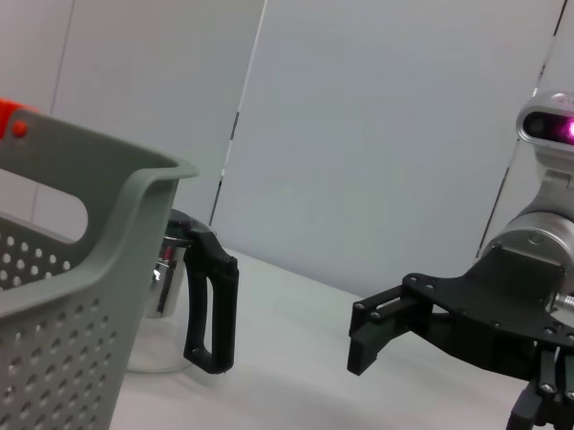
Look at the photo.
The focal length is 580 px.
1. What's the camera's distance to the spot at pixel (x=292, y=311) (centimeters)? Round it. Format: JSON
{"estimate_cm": 71}
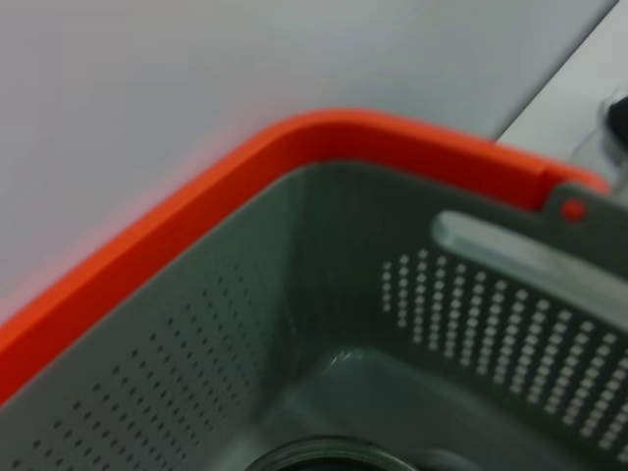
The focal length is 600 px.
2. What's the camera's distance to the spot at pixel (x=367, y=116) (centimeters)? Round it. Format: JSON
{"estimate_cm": 27}
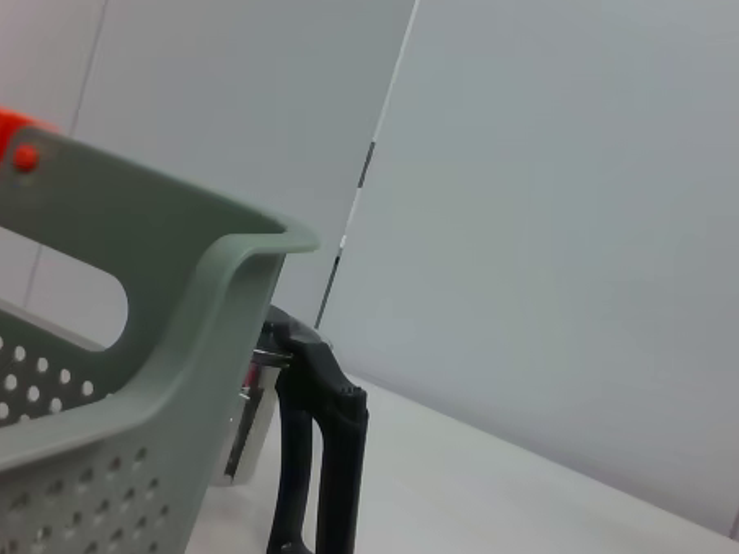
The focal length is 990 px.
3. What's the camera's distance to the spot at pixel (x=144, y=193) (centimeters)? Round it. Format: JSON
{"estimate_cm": 31}
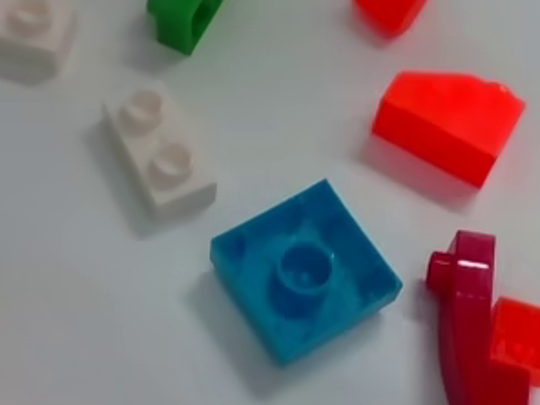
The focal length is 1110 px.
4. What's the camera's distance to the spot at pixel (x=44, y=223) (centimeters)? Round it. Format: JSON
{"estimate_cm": 26}
